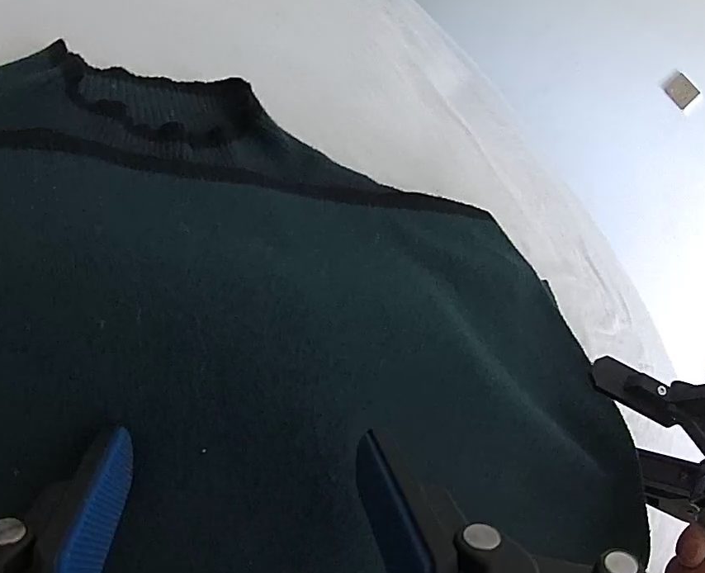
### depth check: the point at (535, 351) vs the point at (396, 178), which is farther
point at (396, 178)

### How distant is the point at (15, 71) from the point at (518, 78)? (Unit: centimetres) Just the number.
179.4

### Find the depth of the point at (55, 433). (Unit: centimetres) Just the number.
10.0

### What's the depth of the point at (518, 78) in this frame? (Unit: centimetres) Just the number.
164.3

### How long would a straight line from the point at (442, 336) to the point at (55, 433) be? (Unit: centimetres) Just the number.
15.3

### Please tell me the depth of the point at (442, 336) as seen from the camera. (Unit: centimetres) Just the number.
20.9

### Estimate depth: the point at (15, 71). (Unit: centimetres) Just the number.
15.1

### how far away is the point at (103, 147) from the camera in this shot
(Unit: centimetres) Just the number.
15.8

